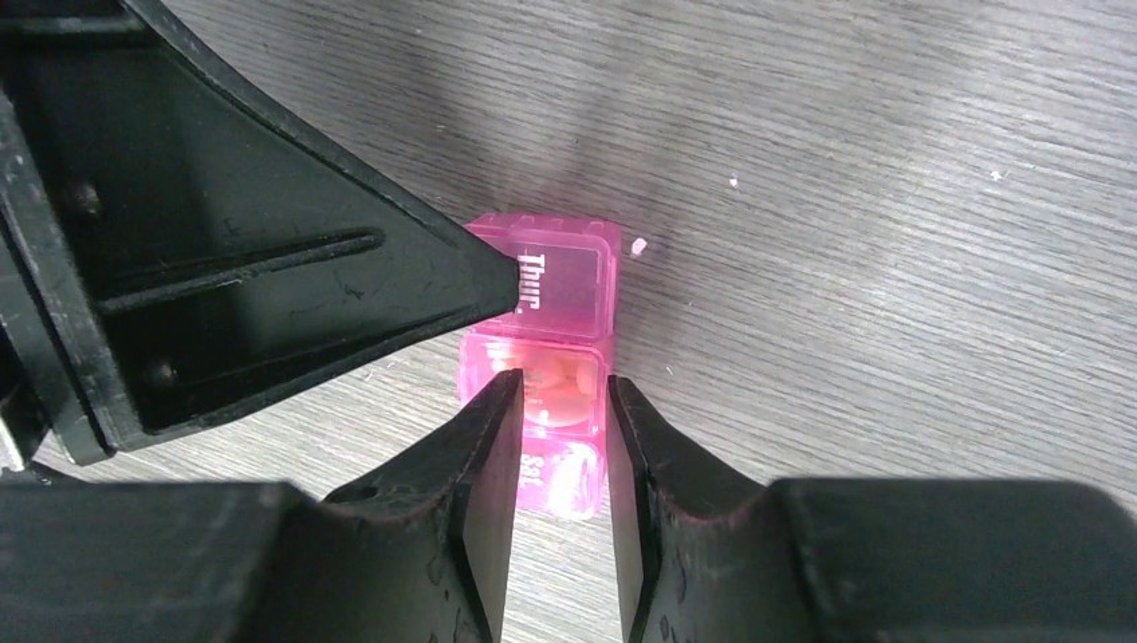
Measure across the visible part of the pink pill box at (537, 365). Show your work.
Real span ≈ 4.0 cm
Edges: (461, 360), (610, 370)
Span in the image = √((610 - 461)² + (370 - 360)²) = 149 px
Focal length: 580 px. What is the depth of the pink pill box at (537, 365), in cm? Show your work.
Distance = focal length · real span / span in the image = 580 · 4.0 / 149 = 15.6 cm
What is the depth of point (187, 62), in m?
0.091
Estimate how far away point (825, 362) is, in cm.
15.5
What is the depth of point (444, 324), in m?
0.131
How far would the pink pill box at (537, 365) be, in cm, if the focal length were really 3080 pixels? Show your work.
Distance = focal length · real span / span in the image = 3080 · 4.0 / 149 = 82.7 cm
